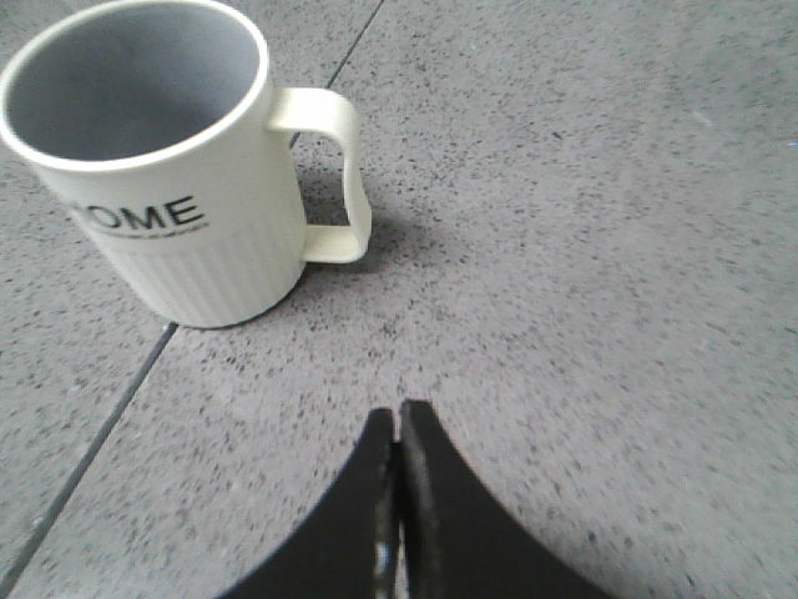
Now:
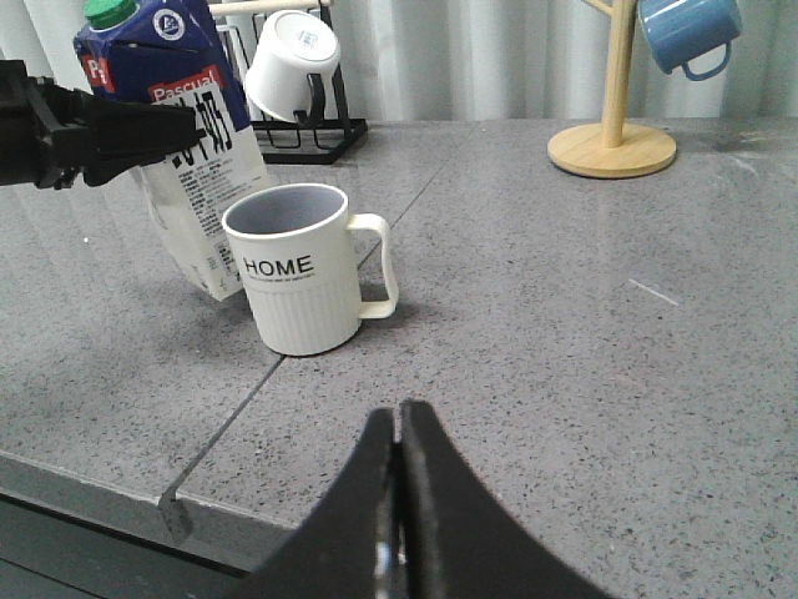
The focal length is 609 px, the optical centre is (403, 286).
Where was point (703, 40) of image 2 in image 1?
out of view
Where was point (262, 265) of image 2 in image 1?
[94, 211]
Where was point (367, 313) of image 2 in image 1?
[317, 253]
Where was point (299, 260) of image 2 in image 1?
[171, 206]
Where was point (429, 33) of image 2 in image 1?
out of view
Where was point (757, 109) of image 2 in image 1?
out of view
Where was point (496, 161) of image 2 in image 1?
out of view
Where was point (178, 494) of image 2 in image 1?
out of view
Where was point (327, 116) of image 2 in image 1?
out of view
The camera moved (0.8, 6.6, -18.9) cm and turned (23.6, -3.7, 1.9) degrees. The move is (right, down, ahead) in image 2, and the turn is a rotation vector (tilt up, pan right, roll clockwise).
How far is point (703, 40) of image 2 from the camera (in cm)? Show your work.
Same point in image 1: out of view, so can't triangulate
Depth by eye ≈ 48.1 cm
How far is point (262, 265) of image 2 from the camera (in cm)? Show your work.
Same point in image 1: (94, 211)
Lens distortion: small
Without the rotation = (94, 211) rotated by (-23.6, 3.7, -1.9) degrees = (134, 476)
Disparity in y = 476 - 265 = 211 px
Pixels from centre = 476 - 286 = 190 px
Depth = (focal length × move down - pixels from centre × move ahead) / disparity = (609 × 6.6 - 190 × (-18.9)) / 211 = (4019.4 - (-3591)) / 211 = 7610.4 / 211 = 36.1 cm
